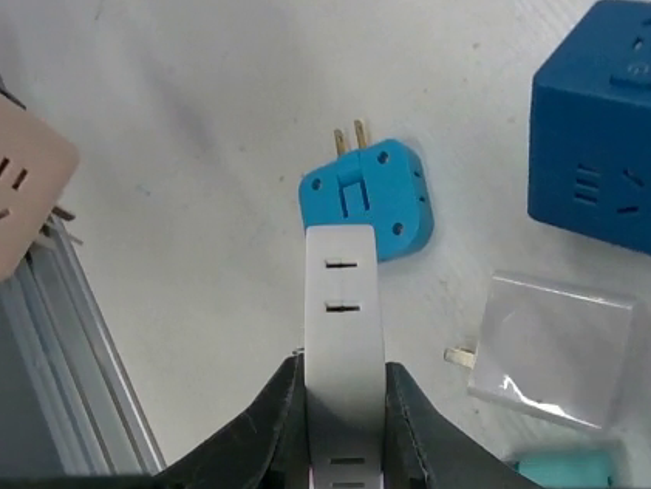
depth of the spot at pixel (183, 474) 75 mm
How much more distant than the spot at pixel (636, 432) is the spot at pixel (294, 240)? 106 mm
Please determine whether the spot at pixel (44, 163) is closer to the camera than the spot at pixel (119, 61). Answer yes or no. yes
